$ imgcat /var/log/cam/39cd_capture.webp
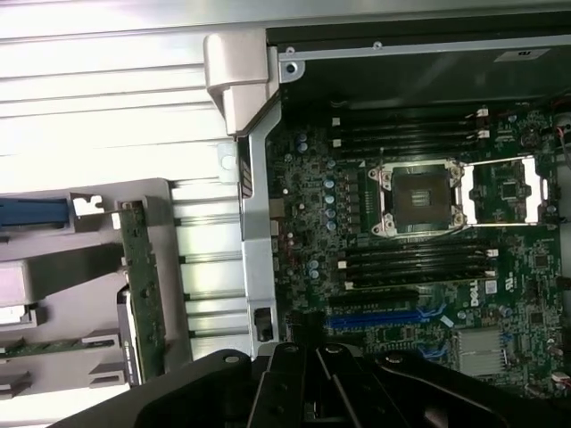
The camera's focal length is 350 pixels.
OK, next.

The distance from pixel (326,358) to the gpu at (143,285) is 0.244 meters.
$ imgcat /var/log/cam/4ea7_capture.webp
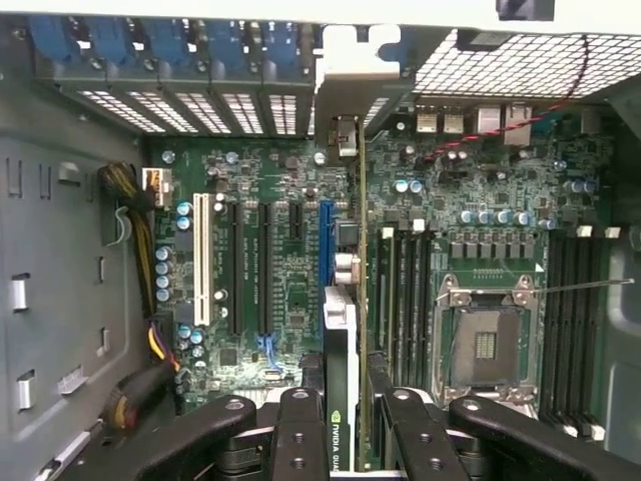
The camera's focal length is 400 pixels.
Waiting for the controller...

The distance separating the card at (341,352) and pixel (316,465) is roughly 0.064 meters.
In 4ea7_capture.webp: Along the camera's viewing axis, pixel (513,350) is 0.285 meters out.
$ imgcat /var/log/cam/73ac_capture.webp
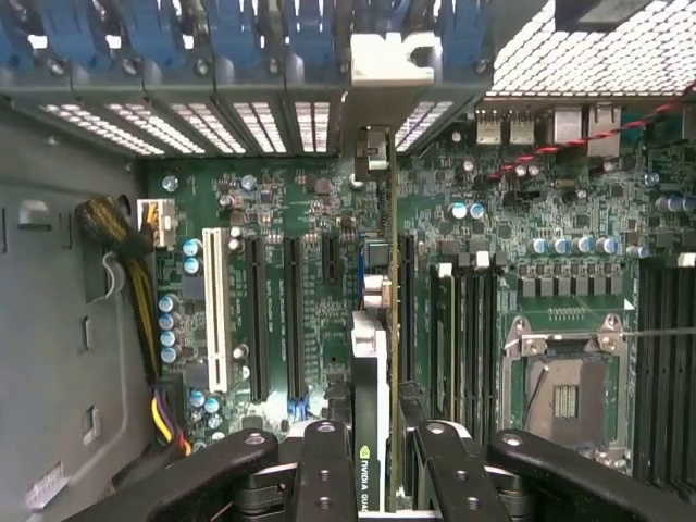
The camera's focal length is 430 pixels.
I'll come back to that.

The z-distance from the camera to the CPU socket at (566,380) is 0.249 meters.
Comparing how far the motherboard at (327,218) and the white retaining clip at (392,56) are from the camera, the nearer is the white retaining clip.
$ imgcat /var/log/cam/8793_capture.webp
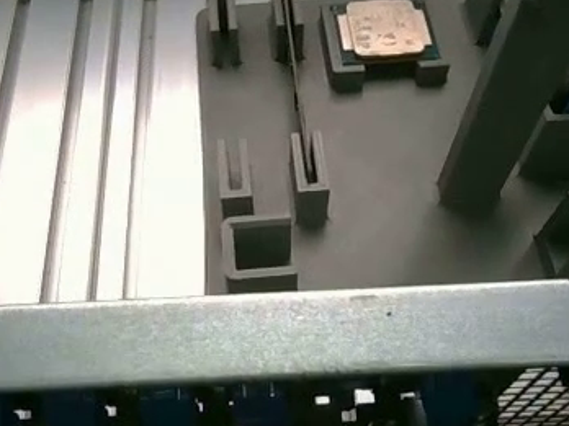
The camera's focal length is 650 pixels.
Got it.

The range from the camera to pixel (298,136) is 0.327 meters.
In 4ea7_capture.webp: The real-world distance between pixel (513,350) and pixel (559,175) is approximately 0.130 meters.
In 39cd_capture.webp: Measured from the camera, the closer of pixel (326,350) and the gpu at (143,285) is pixel (326,350).
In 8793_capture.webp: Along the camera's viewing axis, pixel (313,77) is 0.379 meters out.
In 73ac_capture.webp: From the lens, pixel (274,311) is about 0.239 meters away.
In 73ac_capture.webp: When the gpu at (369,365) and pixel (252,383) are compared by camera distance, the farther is pixel (252,383).
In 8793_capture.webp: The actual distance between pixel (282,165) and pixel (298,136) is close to 0.023 meters.
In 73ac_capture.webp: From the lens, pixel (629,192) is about 0.247 meters away.
